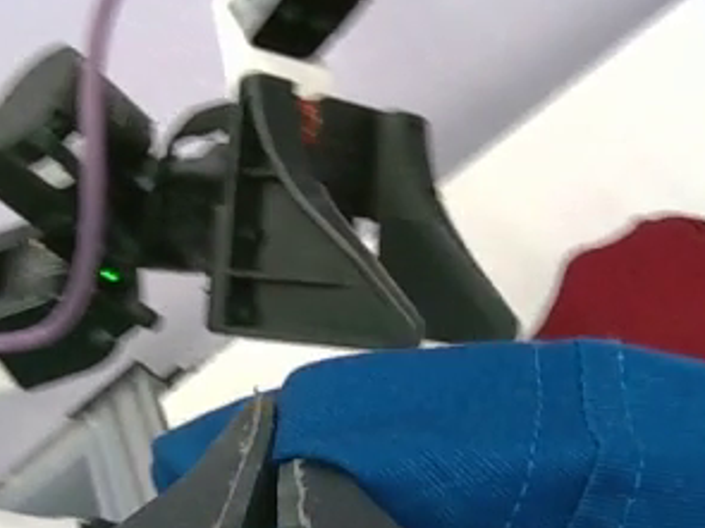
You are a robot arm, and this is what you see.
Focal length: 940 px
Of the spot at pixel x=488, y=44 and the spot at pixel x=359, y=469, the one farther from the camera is the spot at pixel x=488, y=44.
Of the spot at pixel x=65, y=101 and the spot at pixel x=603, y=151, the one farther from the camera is the spot at pixel x=603, y=151.
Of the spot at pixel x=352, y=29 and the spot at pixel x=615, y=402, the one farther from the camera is the spot at pixel x=352, y=29.
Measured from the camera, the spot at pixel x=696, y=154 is 80.1 cm away.
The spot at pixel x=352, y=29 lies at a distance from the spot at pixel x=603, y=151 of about 25.2 cm.
